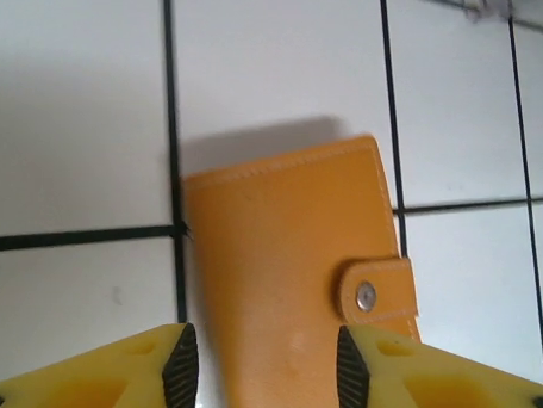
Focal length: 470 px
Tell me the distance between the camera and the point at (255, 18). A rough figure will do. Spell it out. six inches
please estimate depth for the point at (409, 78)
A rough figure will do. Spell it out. eight inches
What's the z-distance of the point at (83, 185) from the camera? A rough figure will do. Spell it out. five inches
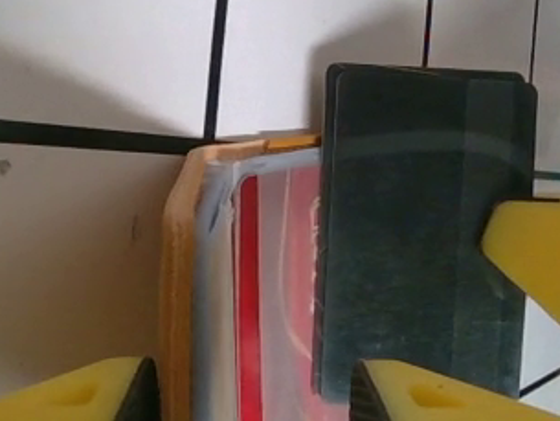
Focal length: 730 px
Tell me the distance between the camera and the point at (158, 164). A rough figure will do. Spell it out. six inches
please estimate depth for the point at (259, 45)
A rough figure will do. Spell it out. seven inches
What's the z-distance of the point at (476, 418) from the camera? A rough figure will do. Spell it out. three inches
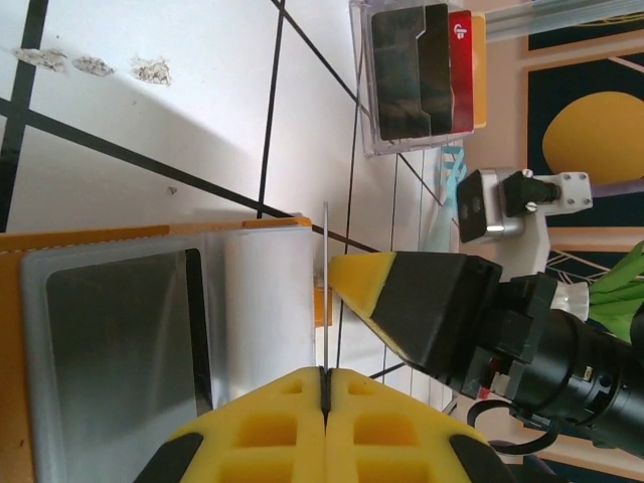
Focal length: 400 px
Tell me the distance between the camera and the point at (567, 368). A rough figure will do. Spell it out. eight inches
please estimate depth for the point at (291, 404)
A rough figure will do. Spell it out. three inches
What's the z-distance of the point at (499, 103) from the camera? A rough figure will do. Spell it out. thirty-one inches
